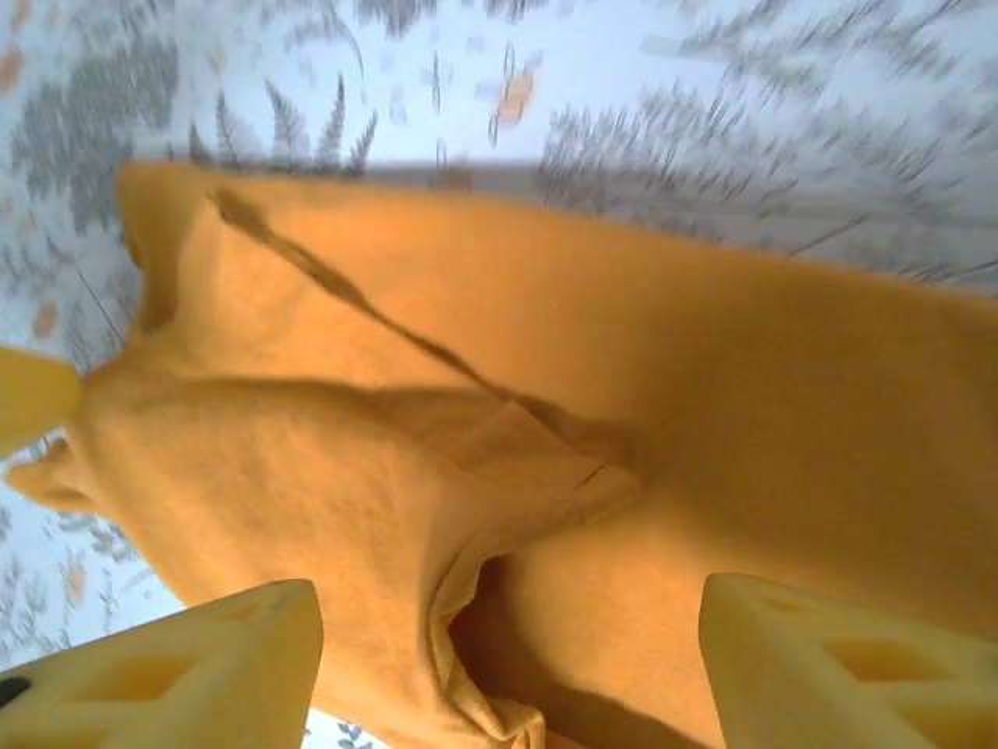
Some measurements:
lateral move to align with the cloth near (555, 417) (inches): 0.5 to the right
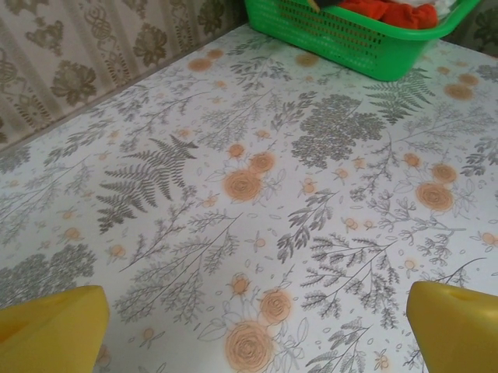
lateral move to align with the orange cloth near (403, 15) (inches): 7.5 to the right
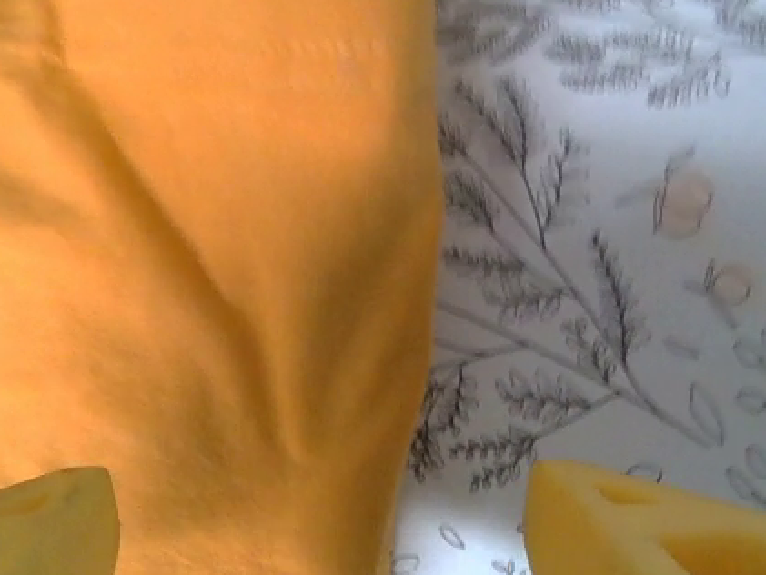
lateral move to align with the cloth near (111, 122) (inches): 1.7 to the left
